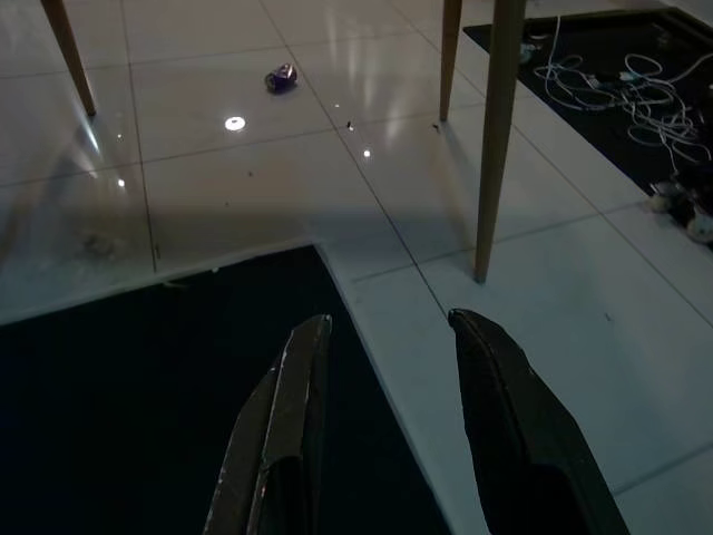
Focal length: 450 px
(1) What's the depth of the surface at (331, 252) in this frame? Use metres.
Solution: Around 1.046 m
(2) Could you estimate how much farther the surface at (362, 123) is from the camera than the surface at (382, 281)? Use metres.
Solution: Around 0.373 m
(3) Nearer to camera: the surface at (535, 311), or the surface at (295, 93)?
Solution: The surface at (535, 311)
